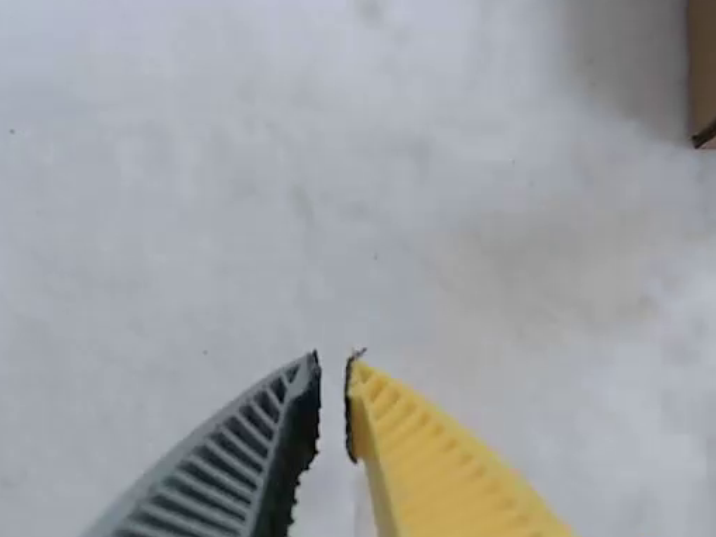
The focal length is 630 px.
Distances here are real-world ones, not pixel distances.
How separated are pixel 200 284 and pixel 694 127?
0.471ft

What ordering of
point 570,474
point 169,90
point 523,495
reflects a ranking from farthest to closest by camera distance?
point 169,90 > point 570,474 > point 523,495

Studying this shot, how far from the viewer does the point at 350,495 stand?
0.17 metres

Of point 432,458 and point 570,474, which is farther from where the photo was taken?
point 570,474

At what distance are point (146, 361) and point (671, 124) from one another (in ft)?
0.53

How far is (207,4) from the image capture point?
0.20 metres

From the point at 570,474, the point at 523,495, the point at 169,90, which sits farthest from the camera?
the point at 169,90

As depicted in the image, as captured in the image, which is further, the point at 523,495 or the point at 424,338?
the point at 424,338

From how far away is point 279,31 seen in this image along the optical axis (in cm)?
19.8

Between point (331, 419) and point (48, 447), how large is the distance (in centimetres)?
8.0

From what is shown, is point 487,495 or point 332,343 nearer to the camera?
point 487,495

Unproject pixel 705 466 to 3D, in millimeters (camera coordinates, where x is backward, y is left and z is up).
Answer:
(-158, -88, -50)

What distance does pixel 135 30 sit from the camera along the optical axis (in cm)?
20.4

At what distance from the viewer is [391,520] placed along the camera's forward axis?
9.2 centimetres

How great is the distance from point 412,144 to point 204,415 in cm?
9.7

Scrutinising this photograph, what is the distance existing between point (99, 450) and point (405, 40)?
0.485 feet

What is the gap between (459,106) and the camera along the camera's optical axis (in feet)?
0.61

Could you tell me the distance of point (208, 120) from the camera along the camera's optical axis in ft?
0.64

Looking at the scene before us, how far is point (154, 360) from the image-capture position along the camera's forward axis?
180mm

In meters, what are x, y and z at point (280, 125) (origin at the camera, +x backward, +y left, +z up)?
(-0.191, 0.023, 0.043)

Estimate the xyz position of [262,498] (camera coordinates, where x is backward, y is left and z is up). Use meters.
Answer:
(-0.092, 0.014, -0.033)

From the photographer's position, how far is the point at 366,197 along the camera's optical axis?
0.601 feet
